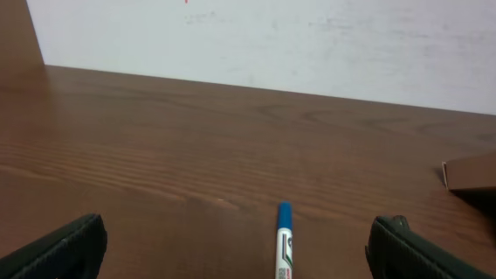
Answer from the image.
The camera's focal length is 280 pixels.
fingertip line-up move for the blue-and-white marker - right 43 millimetres / down 144 millimetres
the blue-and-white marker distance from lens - 246 millimetres
